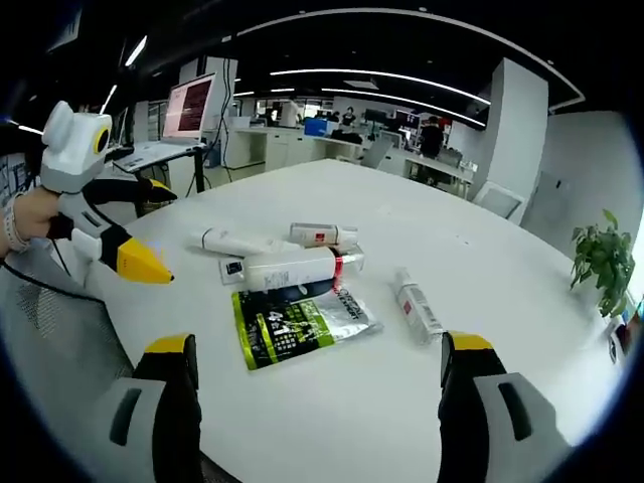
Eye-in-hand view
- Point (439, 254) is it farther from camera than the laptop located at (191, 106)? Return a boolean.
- false
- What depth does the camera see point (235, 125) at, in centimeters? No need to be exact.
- It's about 293 centimeters away.
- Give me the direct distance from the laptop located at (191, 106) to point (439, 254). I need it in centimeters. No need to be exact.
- Just about 82 centimeters.
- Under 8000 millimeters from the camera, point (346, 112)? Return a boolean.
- true
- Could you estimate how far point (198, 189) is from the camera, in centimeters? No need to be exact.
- Approximately 75 centimeters.
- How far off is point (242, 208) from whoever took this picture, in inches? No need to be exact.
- Looks like 19 inches.
